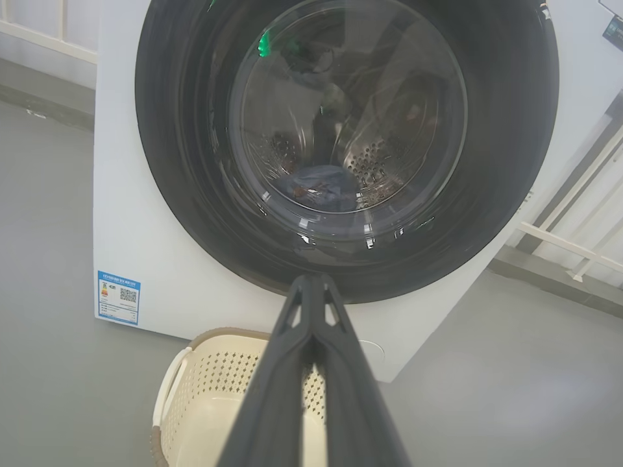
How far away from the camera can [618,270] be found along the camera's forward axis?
5.121 feet

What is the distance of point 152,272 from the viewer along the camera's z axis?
51.2cm

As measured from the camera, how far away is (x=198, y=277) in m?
0.515

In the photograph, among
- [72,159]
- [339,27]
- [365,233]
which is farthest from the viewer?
[72,159]

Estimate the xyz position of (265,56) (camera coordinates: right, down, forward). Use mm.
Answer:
(-53, -208, 380)

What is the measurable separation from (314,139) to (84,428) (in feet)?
1.715

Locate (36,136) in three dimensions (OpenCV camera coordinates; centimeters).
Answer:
(-88.2, -31.2, 102.4)

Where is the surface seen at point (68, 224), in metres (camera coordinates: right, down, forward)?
(-0.581, -0.021, 0.763)

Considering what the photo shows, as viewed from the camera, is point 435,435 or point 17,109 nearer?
point 435,435

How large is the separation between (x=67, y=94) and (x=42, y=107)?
0.097 meters

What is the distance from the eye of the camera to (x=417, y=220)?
463 mm

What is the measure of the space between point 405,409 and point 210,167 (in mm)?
620

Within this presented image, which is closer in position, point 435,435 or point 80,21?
point 435,435

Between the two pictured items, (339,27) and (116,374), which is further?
(116,374)

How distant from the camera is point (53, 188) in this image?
85.8 centimetres

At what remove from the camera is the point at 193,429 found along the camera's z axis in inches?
19.36

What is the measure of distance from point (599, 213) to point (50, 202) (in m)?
2.160

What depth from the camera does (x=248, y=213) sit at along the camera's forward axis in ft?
1.463

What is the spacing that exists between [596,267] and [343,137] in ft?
6.270

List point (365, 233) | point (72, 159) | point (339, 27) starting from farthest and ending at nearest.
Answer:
point (72, 159) > point (365, 233) > point (339, 27)

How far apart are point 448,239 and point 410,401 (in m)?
0.435

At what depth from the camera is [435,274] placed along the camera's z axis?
1.534ft

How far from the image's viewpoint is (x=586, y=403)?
88.4 cm
